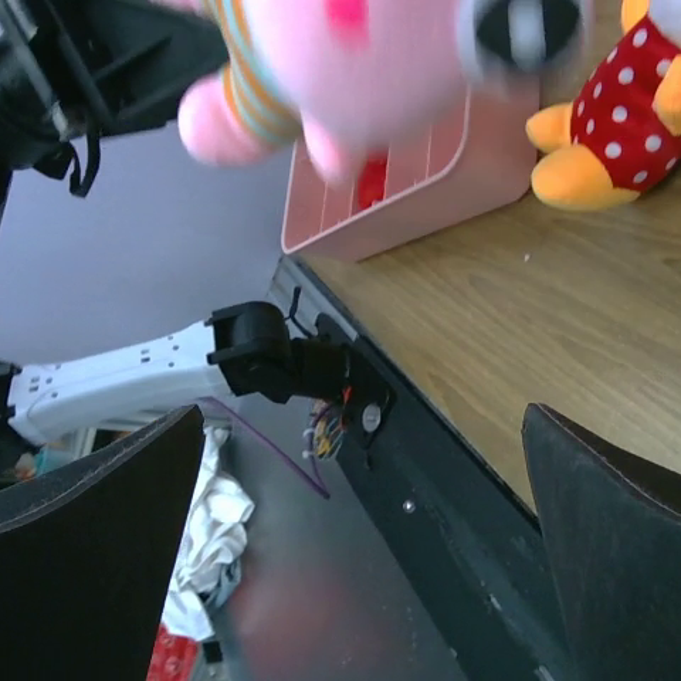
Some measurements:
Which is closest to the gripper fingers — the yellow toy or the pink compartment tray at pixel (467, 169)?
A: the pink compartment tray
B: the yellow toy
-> B
